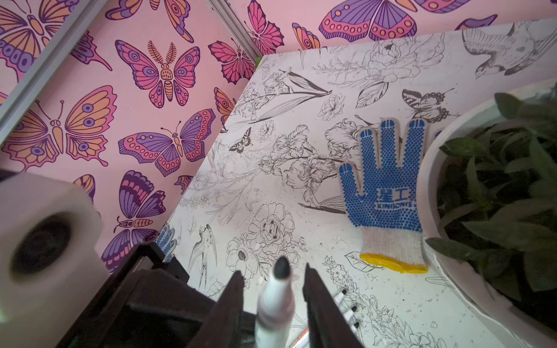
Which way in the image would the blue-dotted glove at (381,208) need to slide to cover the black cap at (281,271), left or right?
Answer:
left
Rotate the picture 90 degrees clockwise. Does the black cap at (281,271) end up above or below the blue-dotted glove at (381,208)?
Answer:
above
